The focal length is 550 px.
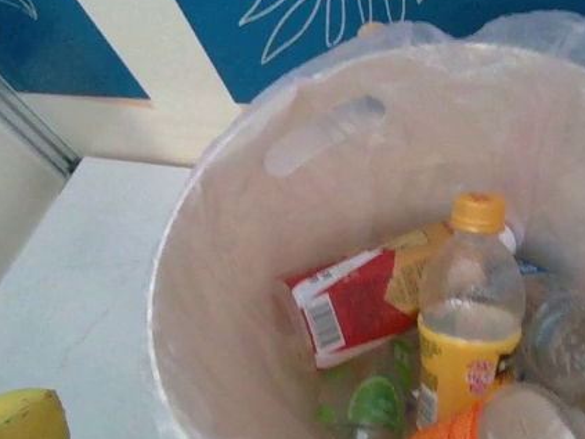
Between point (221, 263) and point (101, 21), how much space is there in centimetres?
36.8

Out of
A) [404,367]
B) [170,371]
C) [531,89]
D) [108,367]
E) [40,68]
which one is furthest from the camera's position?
[40,68]

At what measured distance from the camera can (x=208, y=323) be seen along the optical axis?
32.0 centimetres

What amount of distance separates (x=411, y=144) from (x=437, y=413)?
0.17 meters

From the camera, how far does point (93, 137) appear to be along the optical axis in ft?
2.69

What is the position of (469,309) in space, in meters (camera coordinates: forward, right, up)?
(0.316, 0.105, -0.053)

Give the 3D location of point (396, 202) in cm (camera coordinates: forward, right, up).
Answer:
(40.6, 7.8, 1.2)

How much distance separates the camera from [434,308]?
1.081 ft

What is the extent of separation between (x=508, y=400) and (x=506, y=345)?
7.0 cm

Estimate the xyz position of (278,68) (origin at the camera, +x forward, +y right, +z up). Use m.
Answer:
(0.536, -0.013, 0.148)

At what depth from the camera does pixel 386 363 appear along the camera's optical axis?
401 mm

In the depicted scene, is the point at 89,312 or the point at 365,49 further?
the point at 89,312

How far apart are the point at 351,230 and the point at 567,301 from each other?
0.16m

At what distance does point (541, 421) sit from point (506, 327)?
88 millimetres

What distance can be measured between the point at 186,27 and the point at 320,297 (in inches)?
12.91

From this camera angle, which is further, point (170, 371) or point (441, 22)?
point (441, 22)

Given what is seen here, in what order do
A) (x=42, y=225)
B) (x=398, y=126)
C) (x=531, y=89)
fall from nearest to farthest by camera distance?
(x=531, y=89) < (x=398, y=126) < (x=42, y=225)

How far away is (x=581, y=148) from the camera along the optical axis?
0.29 meters

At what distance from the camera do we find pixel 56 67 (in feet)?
2.26

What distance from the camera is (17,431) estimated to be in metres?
0.08

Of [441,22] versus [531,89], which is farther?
[441,22]

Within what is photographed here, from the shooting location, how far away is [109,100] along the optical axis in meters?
0.71

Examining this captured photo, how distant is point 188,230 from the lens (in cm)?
31.1
